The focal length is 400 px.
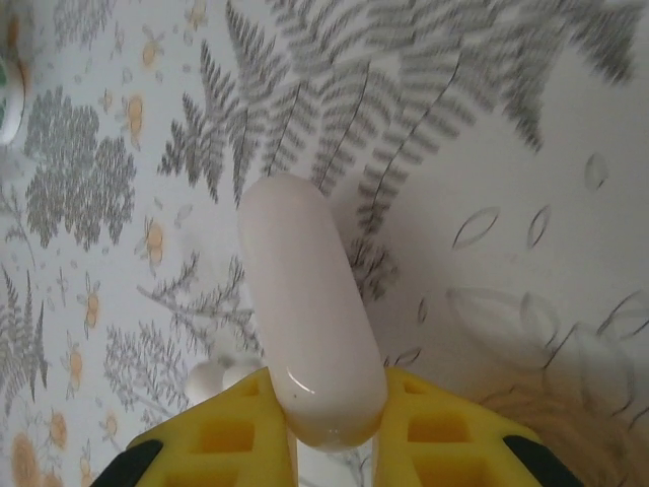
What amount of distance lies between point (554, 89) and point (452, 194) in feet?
0.101

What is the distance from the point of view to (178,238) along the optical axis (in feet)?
0.515

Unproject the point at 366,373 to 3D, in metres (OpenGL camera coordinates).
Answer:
(0.007, -0.024, -0.073)

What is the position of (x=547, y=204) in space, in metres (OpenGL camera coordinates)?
(0.048, 0.008, -0.086)

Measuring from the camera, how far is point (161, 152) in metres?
0.164

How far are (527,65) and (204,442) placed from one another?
101 millimetres

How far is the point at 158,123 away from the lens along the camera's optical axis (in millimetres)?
166

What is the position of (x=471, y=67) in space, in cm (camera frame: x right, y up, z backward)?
(3.5, 4.3, -9.5)

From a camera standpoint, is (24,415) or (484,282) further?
(24,415)

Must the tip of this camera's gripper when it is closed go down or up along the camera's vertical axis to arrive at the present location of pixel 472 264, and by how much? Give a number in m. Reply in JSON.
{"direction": "up", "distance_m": 0.031}

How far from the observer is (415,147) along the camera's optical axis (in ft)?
0.337

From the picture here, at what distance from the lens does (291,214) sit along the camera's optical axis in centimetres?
8.0

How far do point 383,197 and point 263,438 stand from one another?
0.221 ft

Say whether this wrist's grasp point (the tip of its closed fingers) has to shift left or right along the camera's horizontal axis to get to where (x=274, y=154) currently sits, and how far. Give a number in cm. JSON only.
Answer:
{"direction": "left", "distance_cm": 1.9}

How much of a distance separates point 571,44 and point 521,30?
1.1 centimetres

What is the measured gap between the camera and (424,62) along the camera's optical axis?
10.2 centimetres

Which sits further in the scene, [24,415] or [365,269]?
[24,415]

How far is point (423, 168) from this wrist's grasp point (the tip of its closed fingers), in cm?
6.0

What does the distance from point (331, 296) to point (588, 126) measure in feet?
0.211

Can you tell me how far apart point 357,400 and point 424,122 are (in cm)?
6.9

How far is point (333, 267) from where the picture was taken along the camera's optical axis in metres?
0.078

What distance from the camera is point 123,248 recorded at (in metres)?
0.180

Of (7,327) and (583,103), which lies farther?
(7,327)

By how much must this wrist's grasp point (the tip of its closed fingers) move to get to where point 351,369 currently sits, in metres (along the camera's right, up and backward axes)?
(0.003, 0.013, 0.022)

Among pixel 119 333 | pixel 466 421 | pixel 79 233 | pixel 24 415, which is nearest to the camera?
pixel 466 421

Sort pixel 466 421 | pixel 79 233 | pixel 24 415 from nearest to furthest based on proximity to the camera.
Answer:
pixel 466 421
pixel 79 233
pixel 24 415

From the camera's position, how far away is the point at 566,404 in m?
0.083
